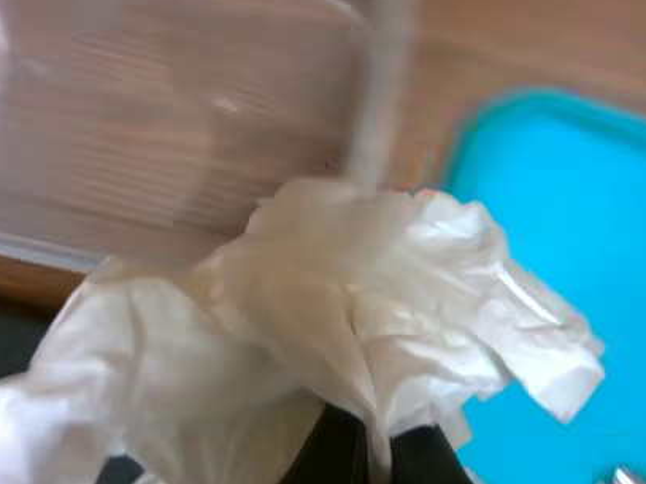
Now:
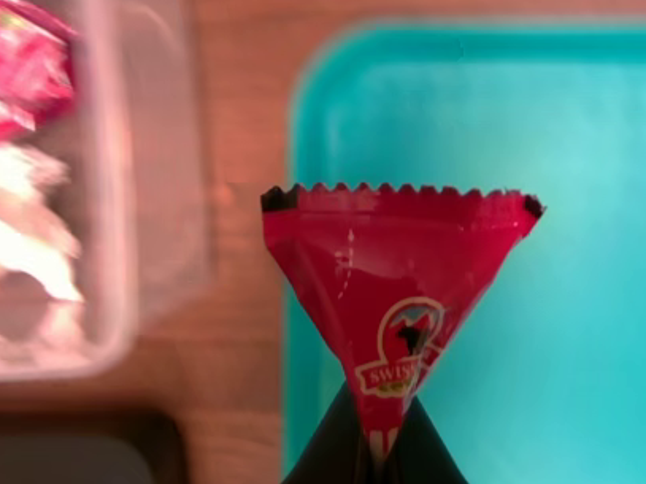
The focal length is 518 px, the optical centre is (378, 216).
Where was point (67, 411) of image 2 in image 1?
hidden
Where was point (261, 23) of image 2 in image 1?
[448, 49]
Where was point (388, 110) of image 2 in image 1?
[535, 157]
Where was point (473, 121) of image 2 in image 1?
[602, 188]
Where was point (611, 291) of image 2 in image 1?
out of view
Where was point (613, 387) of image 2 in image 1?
out of view
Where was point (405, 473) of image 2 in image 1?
on the gripper
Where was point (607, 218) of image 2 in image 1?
out of view
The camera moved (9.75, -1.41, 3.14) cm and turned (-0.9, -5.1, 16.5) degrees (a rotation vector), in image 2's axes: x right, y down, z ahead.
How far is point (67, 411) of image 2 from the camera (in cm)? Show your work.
Match in image 1: hidden, so can't triangulate
Depth by eye ≈ 29.0 cm
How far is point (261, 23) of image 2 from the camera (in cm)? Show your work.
Match in image 1: (448, 49)
Lens distortion: small
With the camera's turn undone = (448, 49) rotated by (0.9, 5.1, -16.5) degrees = (443, 18)
Shift in x = 443 - 261 = 182 px
Pixels from centre = 443 - 378 = 65 px
Depth = (focal length × move right - pixels from centre × move ahead) / shift = (518 × 9.75 - 65 × 3.14) / 182 = (5050.5 - 204.1) / 182 = 4846.4 / 182 = 26.6 cm
